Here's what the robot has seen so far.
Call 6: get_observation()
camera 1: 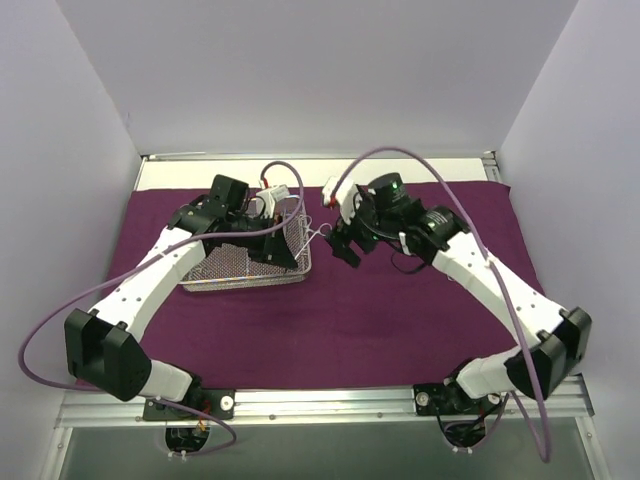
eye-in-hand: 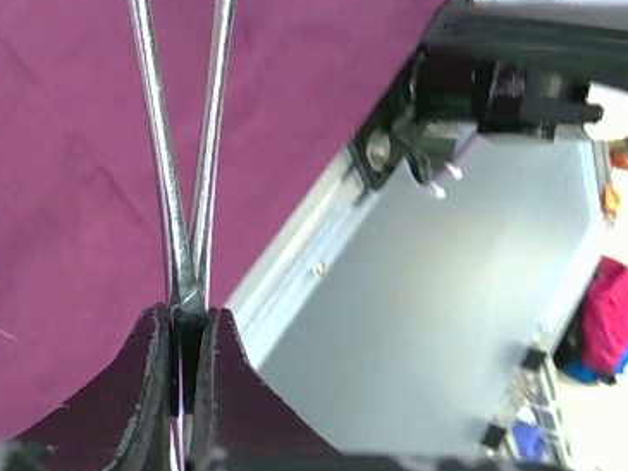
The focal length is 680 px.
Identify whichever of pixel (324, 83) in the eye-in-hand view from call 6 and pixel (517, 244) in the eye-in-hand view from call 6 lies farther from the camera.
pixel (517, 244) in the eye-in-hand view from call 6
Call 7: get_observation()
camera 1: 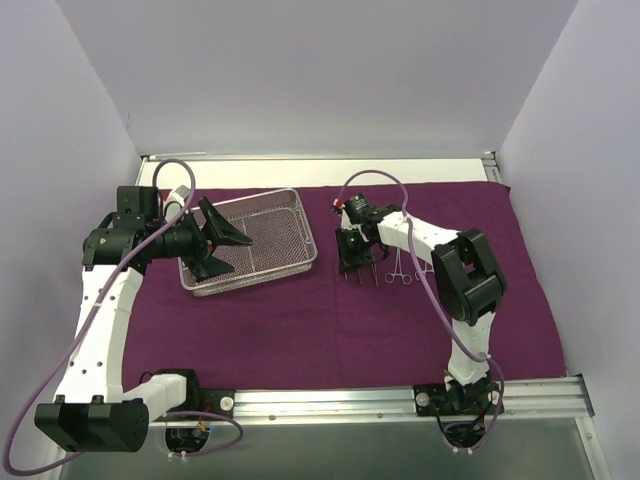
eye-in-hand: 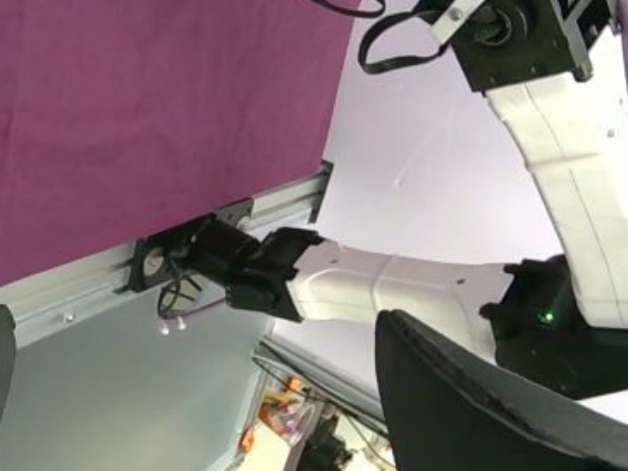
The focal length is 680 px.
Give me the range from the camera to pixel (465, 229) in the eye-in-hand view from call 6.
around 27.9 inches
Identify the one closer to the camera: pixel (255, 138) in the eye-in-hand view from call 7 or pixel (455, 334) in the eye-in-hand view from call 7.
pixel (455, 334) in the eye-in-hand view from call 7
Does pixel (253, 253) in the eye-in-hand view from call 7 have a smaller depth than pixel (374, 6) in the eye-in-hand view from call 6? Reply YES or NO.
NO
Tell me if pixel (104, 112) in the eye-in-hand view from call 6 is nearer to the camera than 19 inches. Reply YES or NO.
YES
